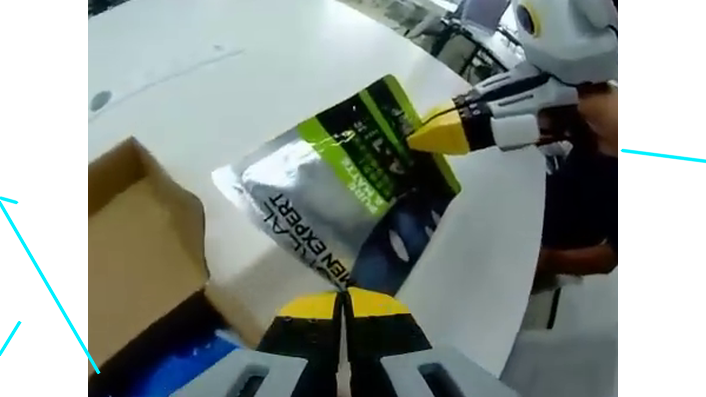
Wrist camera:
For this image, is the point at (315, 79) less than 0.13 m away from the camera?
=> Nope.
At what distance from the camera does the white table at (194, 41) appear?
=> 0.303 m.
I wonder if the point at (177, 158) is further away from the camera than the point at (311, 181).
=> Yep.
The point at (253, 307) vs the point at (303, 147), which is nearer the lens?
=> The point at (303, 147).
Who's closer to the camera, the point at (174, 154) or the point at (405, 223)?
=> The point at (405, 223).
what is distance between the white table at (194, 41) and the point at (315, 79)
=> 0.244 m.
